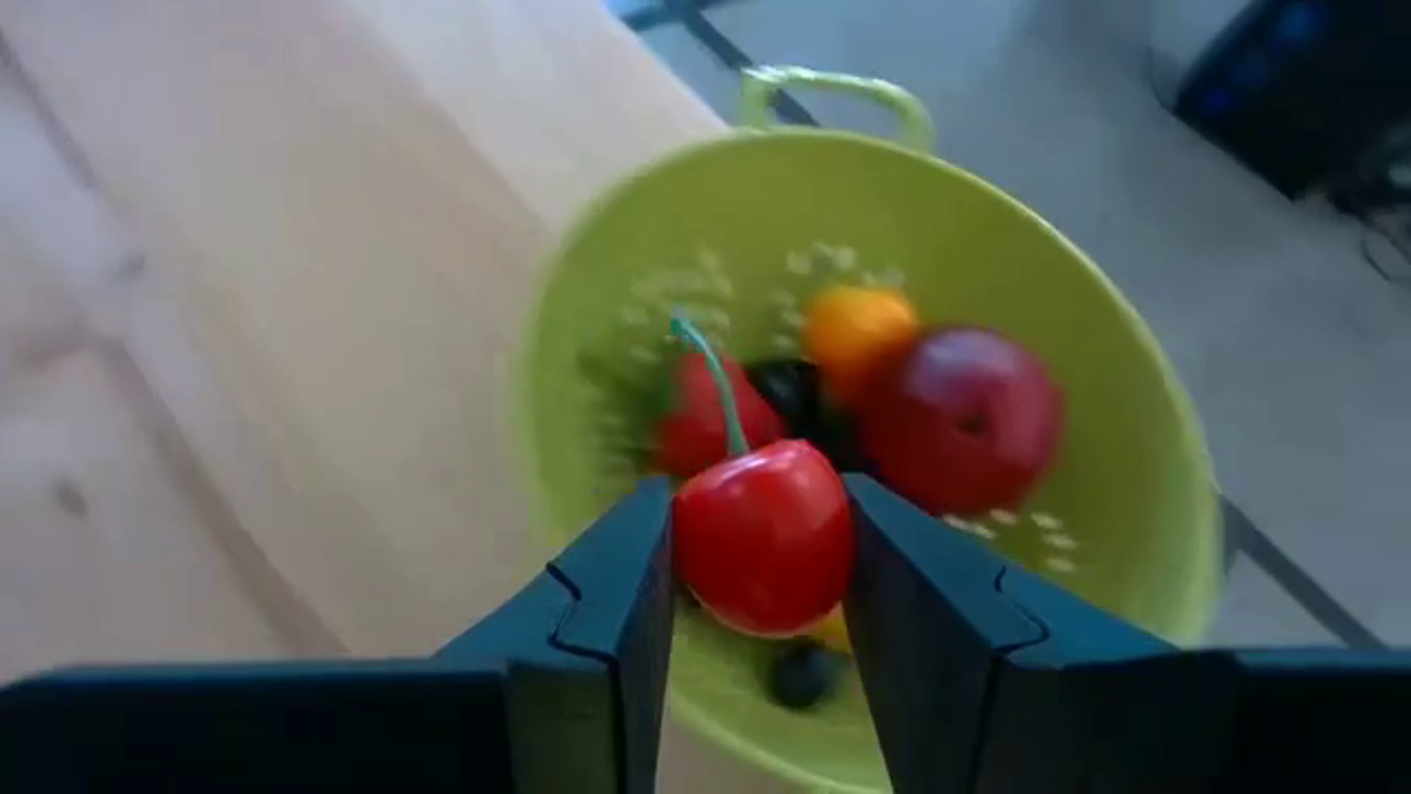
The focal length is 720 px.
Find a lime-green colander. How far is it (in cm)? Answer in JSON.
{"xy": [781, 210], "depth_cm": 19.2}
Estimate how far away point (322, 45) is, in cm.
25.9
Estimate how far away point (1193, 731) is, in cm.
4.2
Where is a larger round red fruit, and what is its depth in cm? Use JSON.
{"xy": [962, 406], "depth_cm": 15.6}
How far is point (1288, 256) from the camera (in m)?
1.98
